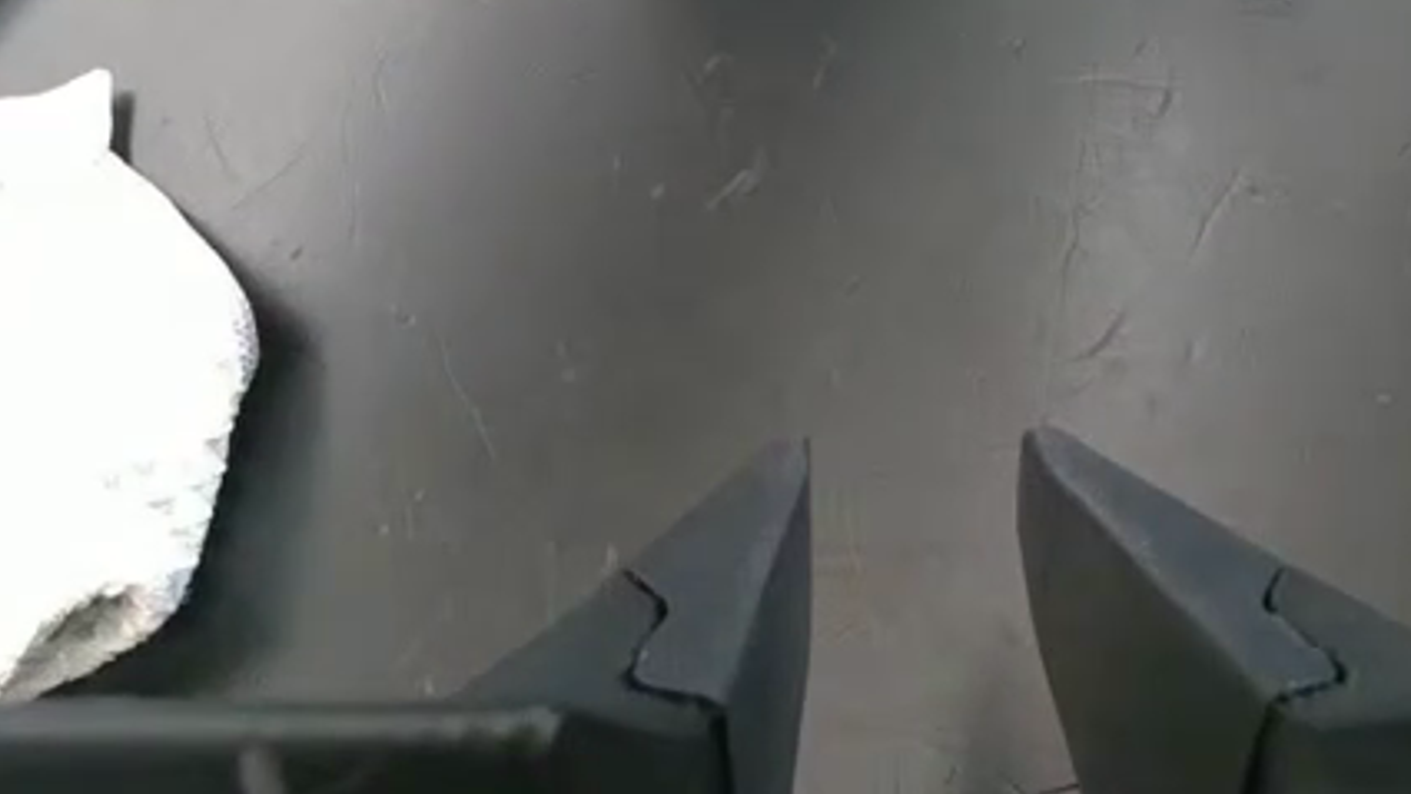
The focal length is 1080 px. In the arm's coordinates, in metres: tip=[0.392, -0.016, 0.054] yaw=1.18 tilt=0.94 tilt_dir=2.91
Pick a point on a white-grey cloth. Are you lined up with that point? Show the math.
White-grey cloth: at (4, 343)
Going straight down, the gripper lands at: (982, 641)
Error right in the image ≈ -0.215 m
Error up in the image ≈ 0.080 m
Image right, in the arm's axes = (cos(yaw), sin(yaw)) = (cos(1.18), sin(1.18)) = (0.381, 0.925)
Image up, in the arm's axes = (-sin(yaw), cos(yaw)) = (-0.925, 0.381)
Move = error right * image right + error up * image up = -0.215 * (0.381, 0.925) + 0.080 * (-0.925, 0.381) = (-0.156, -0.168) m
Target = tip + move = (0.392, -0.016) + (-0.156, -0.168) = (0.236, -0.184) m
Distance to move = sqrt((-0.156)^2 + (-0.168)^2) = 0.229 m
Lined up (within 0.02 m)? 0.229 >= 0.02, so no
